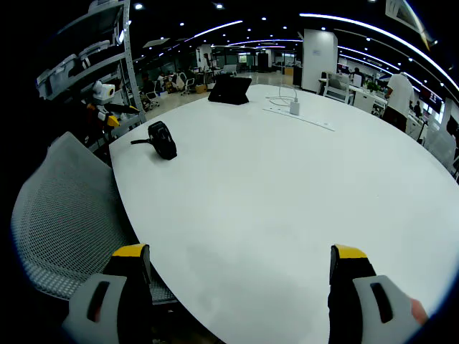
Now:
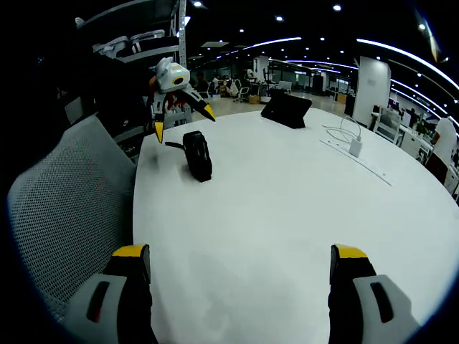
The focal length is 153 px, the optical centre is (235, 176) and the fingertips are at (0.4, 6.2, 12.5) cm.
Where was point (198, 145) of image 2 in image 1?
[162, 130]
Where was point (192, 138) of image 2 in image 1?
[156, 127]
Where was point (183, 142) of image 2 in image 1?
[149, 132]
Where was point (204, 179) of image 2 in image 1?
[171, 157]
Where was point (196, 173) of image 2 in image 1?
[163, 154]
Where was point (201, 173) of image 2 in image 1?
[168, 153]
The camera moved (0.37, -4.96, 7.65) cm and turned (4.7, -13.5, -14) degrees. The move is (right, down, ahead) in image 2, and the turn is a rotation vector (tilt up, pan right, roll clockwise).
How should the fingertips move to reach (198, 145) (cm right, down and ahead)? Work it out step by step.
Same point in image 1: (162, 130)
Lens distortion: too large to triangulate
Depth ≈ 28.6 cm
Right of the camera ≈ -7.2 cm
Down from the camera ≈ -6.1 cm
From the fingertips = (right, down, depth) - fingertips = (-7.2, -6.1, 28.6) - (0.4, 6.2, 12.5) = (-7.6, -12.3, 16.1) cm
Between the fingers? no
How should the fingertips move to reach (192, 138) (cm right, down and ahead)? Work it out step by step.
Same point in image 1: (156, 127)
Lens distortion: too large to triangulate
Depth ≈ 28.6 cm
Right of the camera ≈ -8.4 cm
Down from the camera ≈ -7.4 cm
From the fingertips = (right, down, depth) - fingertips = (-8.4, -7.4, 28.6) - (0.4, 6.2, 12.5) = (-8.8, -13.6, 16.1) cm
Between the fingers? no
